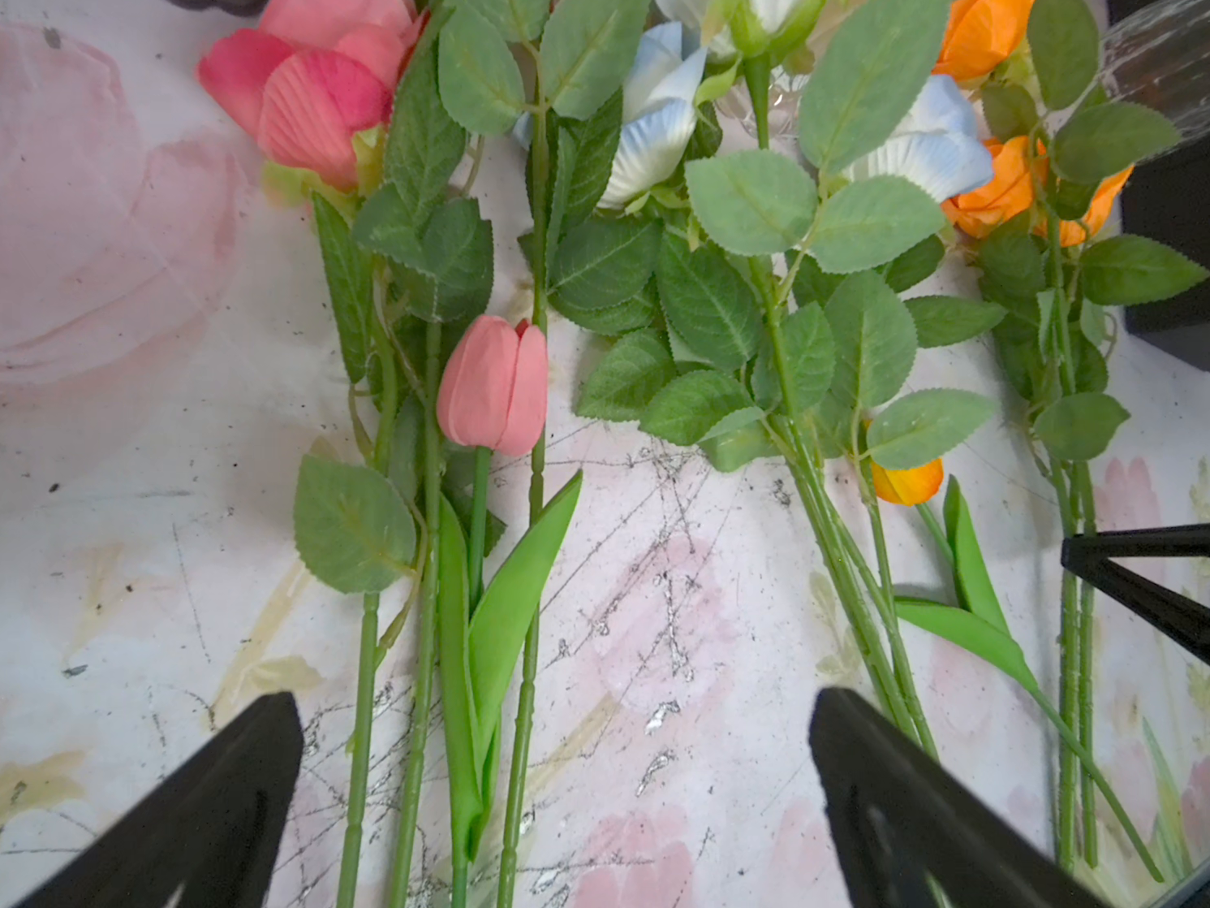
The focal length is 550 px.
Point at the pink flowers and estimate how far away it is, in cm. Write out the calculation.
Location: (495, 388)
Edge pixels: (444, 374), (547, 394)
Apparent span = √((547 − 444)² + (394 − 374)²) = 105 px
True span ≈ 3.5 cm
Depth = focal length × true span ÷ apparent span = 550 × 3.5 ÷ 105 = 18.3 cm
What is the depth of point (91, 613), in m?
0.158
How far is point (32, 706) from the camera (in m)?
0.151
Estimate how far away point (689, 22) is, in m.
0.191
